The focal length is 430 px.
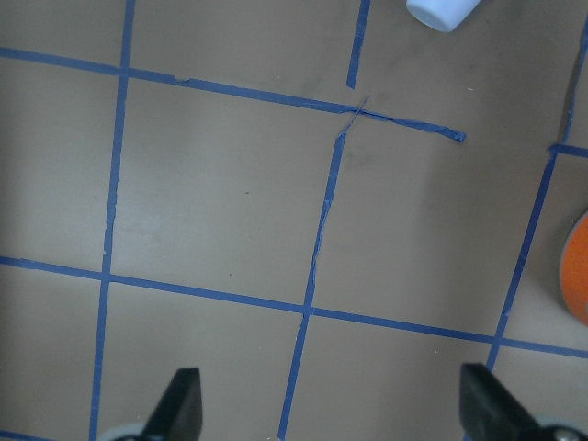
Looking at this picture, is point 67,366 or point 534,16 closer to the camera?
point 534,16

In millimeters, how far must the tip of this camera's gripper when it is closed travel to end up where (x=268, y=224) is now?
342

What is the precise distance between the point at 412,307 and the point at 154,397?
34.3cm

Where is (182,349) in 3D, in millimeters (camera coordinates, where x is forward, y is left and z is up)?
(528, 140, -158)

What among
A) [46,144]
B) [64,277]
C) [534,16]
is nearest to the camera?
[534,16]

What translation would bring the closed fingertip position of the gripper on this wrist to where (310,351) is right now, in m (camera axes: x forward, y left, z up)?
(0.367, -0.007, -0.102)

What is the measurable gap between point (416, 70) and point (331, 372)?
0.370 meters

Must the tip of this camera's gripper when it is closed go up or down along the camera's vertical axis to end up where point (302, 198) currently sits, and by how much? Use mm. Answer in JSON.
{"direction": "up", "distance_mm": 84}

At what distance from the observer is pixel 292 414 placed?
21.51 inches

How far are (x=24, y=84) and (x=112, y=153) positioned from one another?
0.388 feet

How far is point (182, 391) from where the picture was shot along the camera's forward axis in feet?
0.420

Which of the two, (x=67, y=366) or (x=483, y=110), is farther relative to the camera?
(x=67, y=366)

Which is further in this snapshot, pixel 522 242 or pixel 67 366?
pixel 67 366

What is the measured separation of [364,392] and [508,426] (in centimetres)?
45.9

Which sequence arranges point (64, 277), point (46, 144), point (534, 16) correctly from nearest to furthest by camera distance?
point (534, 16), point (46, 144), point (64, 277)

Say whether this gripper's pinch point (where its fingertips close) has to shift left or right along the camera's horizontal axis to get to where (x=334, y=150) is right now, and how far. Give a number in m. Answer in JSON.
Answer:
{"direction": "right", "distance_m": 0.032}

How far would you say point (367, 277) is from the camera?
508 mm

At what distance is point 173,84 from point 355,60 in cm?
19.8

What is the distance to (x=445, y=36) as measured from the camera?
1.484 feet

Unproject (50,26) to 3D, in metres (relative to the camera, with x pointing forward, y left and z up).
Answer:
(0.452, 0.260, 0.209)

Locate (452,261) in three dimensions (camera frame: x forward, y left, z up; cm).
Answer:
(50.4, -18.6, -4.6)

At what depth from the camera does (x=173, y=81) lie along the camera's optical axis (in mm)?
463

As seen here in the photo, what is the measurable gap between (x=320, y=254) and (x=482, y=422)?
0.377 m

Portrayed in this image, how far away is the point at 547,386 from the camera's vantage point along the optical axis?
536mm

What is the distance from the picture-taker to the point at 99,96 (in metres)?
0.467

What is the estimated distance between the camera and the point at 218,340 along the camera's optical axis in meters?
0.525

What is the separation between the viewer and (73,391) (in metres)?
0.542
